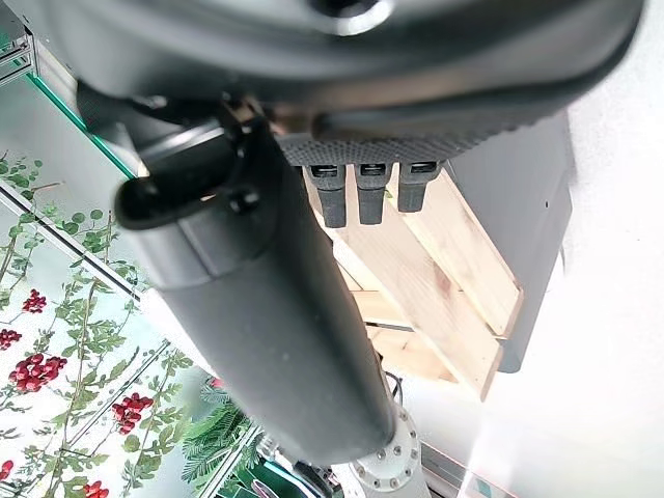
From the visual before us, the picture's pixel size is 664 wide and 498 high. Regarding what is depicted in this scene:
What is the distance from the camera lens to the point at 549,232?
59.2cm

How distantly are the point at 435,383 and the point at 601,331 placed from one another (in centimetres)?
80.2

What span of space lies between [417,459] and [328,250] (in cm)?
28.1

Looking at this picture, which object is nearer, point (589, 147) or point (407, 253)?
point (407, 253)

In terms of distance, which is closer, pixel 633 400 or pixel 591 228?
pixel 591 228

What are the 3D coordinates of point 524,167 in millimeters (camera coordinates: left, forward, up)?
(-304, 493, 146)

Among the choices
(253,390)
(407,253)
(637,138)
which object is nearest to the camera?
(253,390)

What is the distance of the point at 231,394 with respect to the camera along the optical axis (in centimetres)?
8.2

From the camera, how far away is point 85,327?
3.230ft

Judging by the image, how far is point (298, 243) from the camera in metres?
0.07

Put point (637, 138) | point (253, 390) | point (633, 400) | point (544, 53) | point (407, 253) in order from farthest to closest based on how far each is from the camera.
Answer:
point (633, 400), point (637, 138), point (407, 253), point (253, 390), point (544, 53)

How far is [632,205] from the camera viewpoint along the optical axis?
58.6 centimetres

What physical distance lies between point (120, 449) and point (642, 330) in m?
1.58

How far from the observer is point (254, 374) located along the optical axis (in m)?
0.07

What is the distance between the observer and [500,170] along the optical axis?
1.434 ft

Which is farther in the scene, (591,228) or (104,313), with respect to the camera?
(104,313)

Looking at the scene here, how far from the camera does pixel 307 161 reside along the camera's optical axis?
8.6 cm

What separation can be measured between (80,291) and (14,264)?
0.18 metres

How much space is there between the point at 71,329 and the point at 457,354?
1.14 metres

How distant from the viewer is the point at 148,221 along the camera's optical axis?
54 millimetres

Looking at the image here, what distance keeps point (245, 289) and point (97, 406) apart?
1283 mm

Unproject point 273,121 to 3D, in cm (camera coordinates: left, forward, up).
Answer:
(1.2, 6.2, 2.7)

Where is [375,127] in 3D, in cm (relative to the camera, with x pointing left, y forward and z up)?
(-0.9, 6.4, 2.7)
